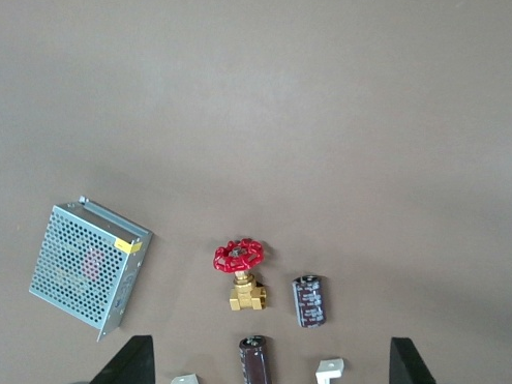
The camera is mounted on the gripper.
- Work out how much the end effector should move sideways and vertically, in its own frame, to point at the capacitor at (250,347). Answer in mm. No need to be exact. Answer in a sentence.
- Move the gripper 39 millimeters to the left and 108 millimeters down.
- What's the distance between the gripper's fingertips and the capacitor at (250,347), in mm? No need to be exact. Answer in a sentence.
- It measures 276 millimeters.
